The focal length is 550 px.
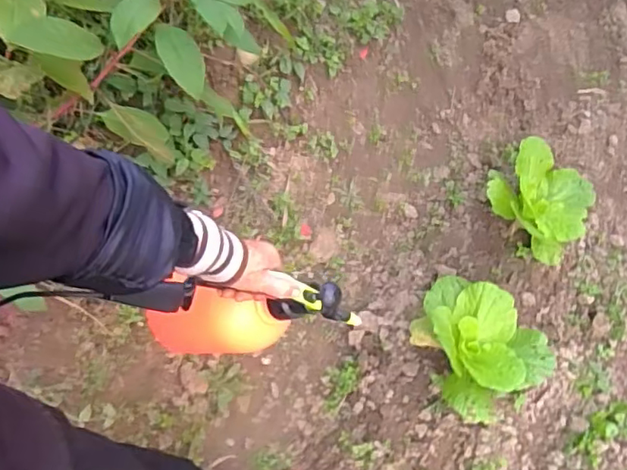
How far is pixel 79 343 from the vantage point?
1.004 meters

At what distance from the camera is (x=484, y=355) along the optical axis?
868 millimetres

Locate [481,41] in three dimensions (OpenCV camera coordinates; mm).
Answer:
(367, -421, 1177)

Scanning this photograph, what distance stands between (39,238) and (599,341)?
2.959 ft

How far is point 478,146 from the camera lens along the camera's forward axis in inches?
44.47

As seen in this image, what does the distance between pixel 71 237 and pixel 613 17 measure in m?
1.201

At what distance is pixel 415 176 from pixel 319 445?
564 millimetres

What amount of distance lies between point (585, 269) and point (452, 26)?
596 mm

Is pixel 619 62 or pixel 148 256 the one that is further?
pixel 619 62

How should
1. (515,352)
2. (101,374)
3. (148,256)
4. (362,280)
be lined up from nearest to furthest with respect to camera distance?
(148,256), (515,352), (101,374), (362,280)

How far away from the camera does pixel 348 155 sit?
118.6 cm

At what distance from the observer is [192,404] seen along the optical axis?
1021mm

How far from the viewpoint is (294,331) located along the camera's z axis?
1086 mm

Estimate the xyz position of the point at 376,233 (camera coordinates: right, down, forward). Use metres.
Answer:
(0.133, -0.004, 1.144)

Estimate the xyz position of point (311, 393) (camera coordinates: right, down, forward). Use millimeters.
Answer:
(-2, 302, 1045)

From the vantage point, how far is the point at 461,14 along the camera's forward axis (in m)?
1.189

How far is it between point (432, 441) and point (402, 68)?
31.13 inches

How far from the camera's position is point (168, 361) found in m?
1.034

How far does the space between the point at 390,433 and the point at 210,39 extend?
83.1 cm

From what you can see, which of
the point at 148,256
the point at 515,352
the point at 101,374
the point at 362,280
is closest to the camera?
the point at 148,256

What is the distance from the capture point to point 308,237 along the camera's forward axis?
44.56 inches

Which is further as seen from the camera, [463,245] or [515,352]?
[463,245]

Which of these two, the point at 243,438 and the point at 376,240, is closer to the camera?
the point at 243,438
